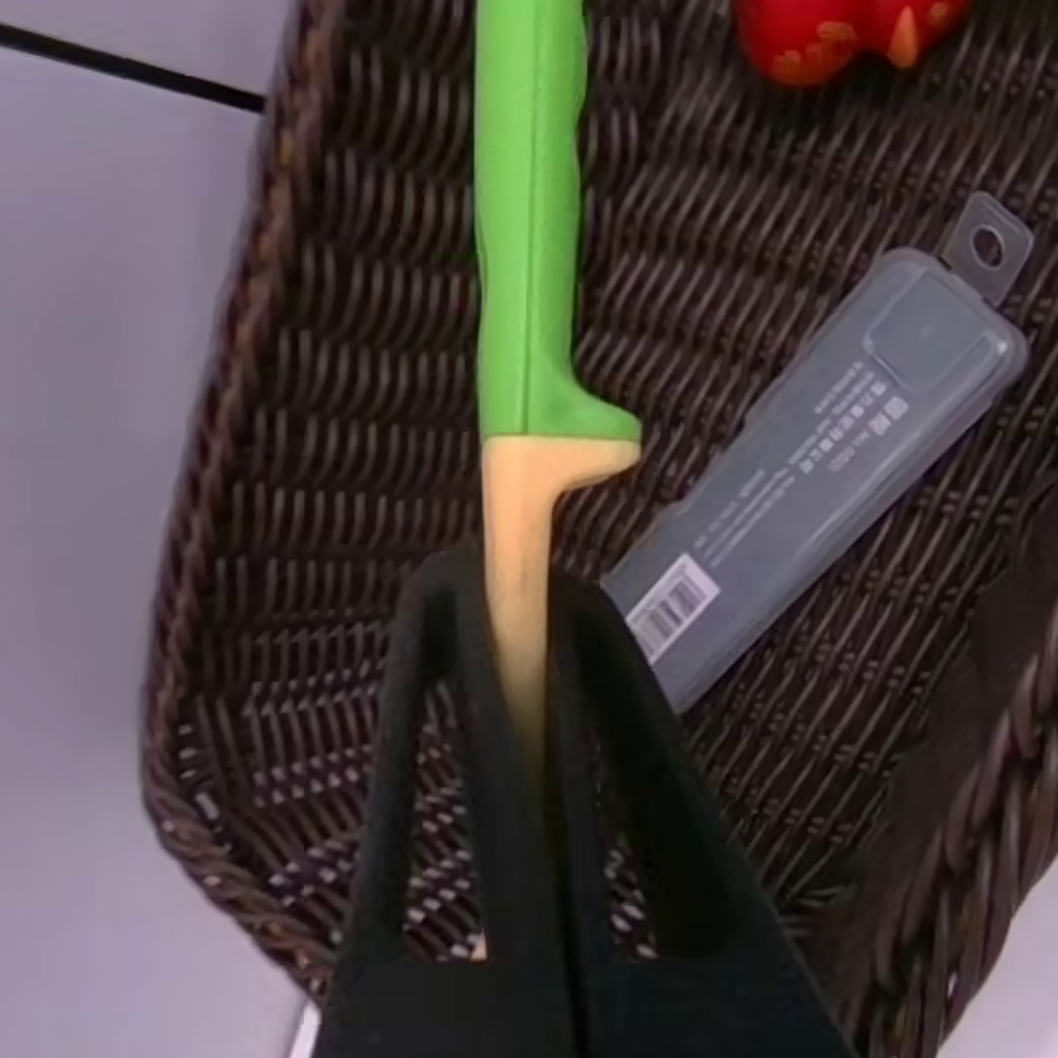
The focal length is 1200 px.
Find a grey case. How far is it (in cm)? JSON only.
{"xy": [821, 449], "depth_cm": 25.9}
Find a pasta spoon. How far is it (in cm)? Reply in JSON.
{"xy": [527, 236], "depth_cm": 10.8}
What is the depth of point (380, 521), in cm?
31.8
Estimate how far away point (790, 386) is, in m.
0.263
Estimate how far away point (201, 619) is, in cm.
30.2
